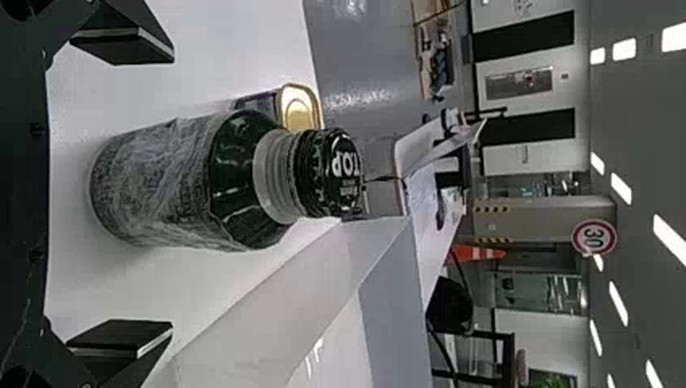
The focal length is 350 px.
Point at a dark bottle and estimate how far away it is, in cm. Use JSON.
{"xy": [206, 181], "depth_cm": 13.9}
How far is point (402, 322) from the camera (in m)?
0.424
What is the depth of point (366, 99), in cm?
322.5
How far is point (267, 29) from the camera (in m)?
0.320
